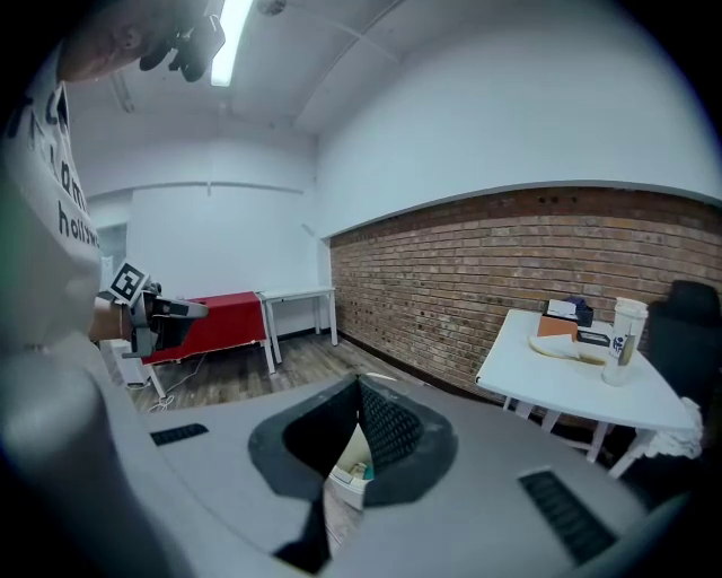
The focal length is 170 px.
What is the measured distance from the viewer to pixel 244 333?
50.76 inches

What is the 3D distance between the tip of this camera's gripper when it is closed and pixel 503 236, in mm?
1176

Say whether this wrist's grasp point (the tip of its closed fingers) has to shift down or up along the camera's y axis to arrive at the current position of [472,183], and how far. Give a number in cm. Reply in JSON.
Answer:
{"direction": "up", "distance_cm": 69.2}

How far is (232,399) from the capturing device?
3.546 ft

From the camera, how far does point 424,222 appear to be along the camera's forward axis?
3.987 feet

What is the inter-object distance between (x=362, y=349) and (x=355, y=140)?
7.822 feet

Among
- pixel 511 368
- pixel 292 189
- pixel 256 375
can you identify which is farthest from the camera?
pixel 292 189

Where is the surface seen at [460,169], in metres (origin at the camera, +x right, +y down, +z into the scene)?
(0.616, -0.748, 0.809)

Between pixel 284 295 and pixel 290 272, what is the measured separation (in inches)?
23.73

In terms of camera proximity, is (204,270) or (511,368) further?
(204,270)

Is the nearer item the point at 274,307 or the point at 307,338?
the point at 274,307

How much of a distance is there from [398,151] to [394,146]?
85mm

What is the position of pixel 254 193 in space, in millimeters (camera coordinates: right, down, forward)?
(-1318, -1264, 1780)

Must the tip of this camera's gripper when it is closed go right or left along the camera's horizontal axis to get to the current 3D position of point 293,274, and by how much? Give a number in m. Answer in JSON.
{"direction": "left", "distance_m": 0.865}

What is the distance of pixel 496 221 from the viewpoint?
0.82 meters

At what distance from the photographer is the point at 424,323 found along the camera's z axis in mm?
1323

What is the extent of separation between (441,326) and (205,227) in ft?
8.64

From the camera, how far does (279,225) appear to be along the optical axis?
2.02m

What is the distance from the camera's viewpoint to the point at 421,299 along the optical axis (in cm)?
132.9

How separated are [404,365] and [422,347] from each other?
0.977 ft

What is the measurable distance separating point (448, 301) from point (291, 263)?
1.91 metres

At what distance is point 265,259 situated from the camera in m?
1.98

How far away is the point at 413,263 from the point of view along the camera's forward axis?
1.35m

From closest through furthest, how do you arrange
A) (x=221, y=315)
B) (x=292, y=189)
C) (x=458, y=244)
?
(x=458, y=244)
(x=221, y=315)
(x=292, y=189)

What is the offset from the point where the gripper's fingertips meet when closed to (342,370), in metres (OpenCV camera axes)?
(-0.154, 0.702, 1.477)

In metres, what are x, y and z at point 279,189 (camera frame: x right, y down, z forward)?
(-1.060, -1.392, 1.947)

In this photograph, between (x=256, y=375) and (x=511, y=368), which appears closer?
(x=511, y=368)
